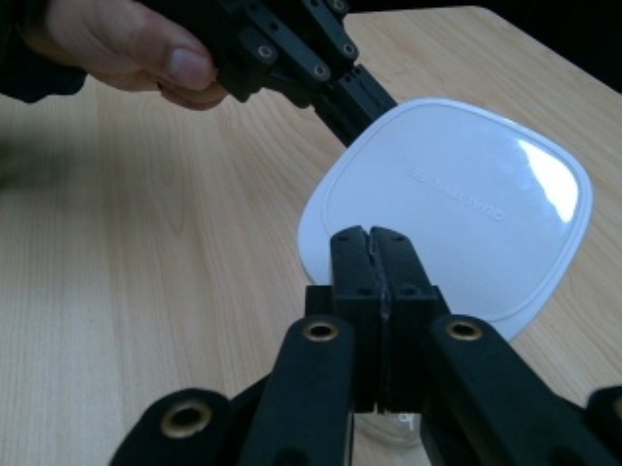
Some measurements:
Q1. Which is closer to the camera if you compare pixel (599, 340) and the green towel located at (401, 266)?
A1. Green towel not found

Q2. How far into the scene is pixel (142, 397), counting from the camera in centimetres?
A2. 20.5 cm

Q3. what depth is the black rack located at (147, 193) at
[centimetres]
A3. Black rack not found

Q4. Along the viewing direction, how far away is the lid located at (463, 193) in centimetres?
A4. 12.1 cm

